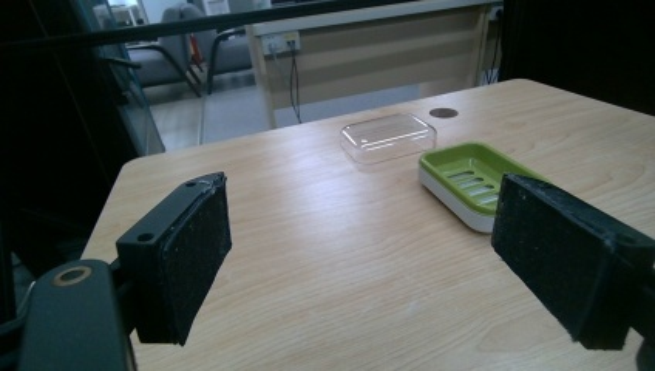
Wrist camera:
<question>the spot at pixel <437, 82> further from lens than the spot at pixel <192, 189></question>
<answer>yes</answer>
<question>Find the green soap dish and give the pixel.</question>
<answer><464, 152></answer>
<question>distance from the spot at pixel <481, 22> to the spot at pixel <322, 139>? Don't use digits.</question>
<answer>one hundred thirty-three centimetres</answer>
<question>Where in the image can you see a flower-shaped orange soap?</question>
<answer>not found</answer>
